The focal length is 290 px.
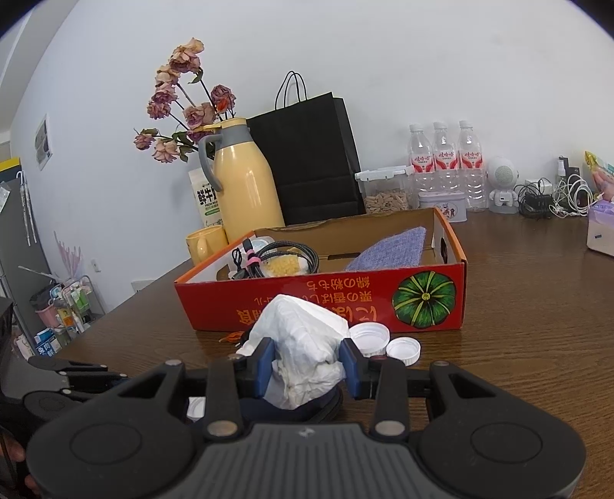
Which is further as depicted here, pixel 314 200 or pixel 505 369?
pixel 314 200

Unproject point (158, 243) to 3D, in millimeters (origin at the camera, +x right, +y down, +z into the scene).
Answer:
(-645, -142, 1111)

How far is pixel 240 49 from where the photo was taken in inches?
25.66

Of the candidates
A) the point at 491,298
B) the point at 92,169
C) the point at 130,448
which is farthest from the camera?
the point at 92,169

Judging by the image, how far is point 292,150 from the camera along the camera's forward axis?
0.65 metres

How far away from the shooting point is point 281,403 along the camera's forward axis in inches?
5.16

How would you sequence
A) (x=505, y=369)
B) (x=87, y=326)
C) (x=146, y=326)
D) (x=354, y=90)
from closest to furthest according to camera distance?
(x=505, y=369) < (x=146, y=326) < (x=354, y=90) < (x=87, y=326)

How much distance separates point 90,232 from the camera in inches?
51.47

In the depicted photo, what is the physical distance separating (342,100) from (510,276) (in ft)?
1.86

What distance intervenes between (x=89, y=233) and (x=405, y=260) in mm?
1735

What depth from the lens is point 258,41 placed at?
625mm

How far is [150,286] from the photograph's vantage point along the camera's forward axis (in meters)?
0.61

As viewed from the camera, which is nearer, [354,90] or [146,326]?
[146,326]

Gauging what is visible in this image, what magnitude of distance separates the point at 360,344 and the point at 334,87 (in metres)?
0.68

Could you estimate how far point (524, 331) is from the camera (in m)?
0.21

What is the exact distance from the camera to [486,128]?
21.26 inches

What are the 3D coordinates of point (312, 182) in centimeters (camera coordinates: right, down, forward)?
(1.1, -22.8, 66.4)

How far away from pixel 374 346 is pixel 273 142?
600 millimetres

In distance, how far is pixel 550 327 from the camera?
20.3 centimetres

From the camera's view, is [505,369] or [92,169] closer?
[505,369]

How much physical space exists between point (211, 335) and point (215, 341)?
0.062ft

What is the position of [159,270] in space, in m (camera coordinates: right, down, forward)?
(-0.672, -0.031, 1.178)

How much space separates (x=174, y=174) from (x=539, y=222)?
1138 mm
